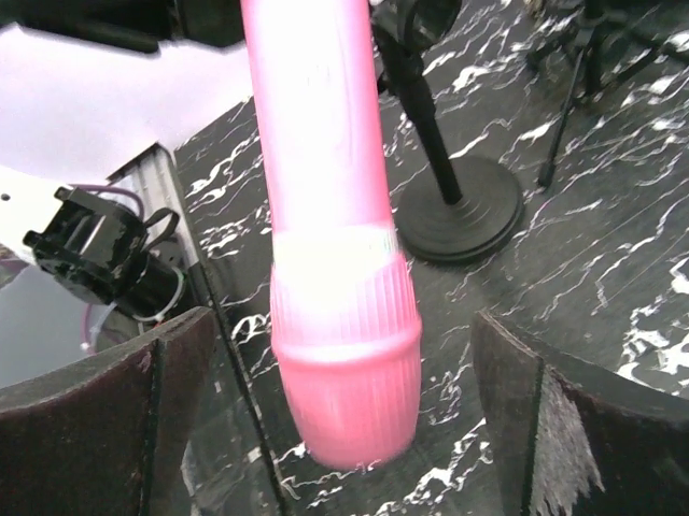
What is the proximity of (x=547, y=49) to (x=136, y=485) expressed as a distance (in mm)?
475

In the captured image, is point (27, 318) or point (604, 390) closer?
point (604, 390)

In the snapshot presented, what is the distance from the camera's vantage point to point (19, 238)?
38.6cm

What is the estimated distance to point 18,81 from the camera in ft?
1.95

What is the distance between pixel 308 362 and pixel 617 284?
282 millimetres

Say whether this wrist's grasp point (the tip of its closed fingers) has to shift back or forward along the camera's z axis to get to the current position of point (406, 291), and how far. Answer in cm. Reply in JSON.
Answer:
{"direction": "back", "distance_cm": 2.0}

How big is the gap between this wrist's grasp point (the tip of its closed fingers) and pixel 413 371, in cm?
3.1

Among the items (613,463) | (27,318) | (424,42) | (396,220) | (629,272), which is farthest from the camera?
(27,318)

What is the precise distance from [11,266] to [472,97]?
0.68 m

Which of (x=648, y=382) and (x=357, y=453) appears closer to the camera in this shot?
(x=357, y=453)

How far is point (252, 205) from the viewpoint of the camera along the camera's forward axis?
21.52 inches

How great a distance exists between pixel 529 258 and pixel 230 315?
283 mm

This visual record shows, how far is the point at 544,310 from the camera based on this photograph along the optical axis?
333mm

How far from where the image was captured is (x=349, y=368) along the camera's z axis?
0.12m

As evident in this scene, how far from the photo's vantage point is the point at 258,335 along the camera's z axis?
43.5 centimetres

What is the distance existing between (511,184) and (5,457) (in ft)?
1.26

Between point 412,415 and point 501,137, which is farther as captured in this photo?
point 501,137

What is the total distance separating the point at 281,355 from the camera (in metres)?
0.13

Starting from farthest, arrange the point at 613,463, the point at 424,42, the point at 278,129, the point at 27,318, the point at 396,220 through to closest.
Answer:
the point at 27,318, the point at 396,220, the point at 424,42, the point at 278,129, the point at 613,463

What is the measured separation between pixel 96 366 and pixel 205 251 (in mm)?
457

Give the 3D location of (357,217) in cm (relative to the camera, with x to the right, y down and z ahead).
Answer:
(0.4, -1.0, 12.0)

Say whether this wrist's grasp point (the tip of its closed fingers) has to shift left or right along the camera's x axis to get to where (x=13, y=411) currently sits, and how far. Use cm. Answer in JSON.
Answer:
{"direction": "left", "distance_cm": 4.6}

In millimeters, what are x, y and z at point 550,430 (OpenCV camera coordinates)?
(39, 33, 86)

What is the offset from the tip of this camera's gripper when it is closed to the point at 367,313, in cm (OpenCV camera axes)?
(0.7, -0.5, -2.8)

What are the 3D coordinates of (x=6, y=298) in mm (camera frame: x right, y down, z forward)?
(-477, 57, 675)

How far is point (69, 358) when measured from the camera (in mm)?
539

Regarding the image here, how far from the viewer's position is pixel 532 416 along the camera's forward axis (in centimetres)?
9.5
